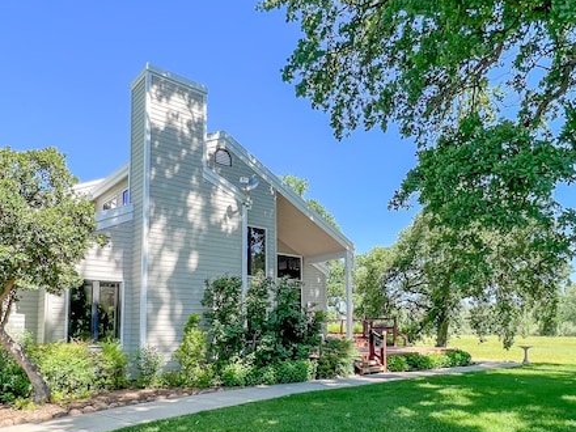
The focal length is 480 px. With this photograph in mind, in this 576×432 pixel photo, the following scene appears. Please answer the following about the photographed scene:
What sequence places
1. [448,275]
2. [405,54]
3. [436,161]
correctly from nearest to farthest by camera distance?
[436,161], [405,54], [448,275]

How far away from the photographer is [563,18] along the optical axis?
212 inches

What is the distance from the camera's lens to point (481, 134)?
760cm

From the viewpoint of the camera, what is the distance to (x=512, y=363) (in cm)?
1789

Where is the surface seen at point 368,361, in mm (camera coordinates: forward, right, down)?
(14008, 2265, 4141)

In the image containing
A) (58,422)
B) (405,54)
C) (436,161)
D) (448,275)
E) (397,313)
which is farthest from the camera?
(397,313)

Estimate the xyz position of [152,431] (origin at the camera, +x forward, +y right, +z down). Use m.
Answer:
(6.09, -1.72, 2.71)

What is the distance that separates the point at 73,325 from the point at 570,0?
10650 mm

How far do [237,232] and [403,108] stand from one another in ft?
17.6

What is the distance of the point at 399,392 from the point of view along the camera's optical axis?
9496 millimetres

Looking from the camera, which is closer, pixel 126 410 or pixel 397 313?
pixel 126 410

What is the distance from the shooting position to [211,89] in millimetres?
12906

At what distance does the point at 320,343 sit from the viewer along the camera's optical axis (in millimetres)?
12385

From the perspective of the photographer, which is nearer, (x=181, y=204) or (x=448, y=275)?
(x=181, y=204)

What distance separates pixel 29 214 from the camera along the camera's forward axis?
7143mm

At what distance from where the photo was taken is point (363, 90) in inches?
464

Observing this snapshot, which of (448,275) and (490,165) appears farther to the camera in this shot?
(448,275)

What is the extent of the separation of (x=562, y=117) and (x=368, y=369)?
25.7 feet

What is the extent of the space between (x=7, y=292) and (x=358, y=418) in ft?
18.5

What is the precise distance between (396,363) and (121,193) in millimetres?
9582

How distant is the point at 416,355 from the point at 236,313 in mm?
6432

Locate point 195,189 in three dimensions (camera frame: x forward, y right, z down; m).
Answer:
(12.37, -2.39, -0.69)

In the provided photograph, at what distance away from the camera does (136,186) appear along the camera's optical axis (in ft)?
38.1
